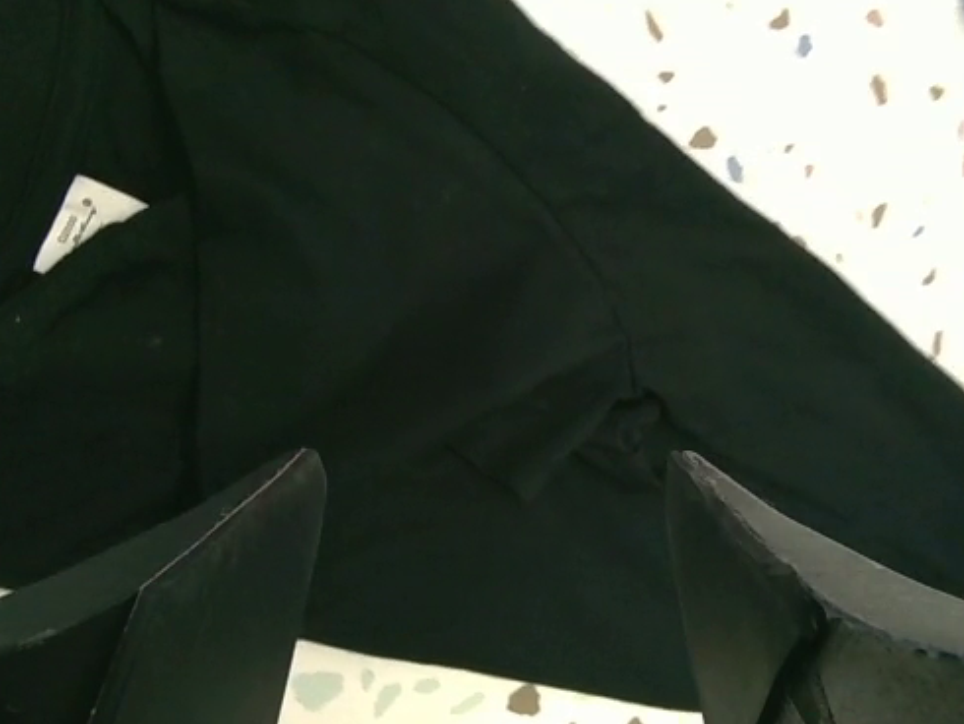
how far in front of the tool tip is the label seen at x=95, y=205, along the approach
9.4 cm

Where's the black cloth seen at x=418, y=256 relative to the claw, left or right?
left

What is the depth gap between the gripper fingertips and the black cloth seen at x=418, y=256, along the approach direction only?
12.2 cm

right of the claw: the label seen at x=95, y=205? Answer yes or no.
no

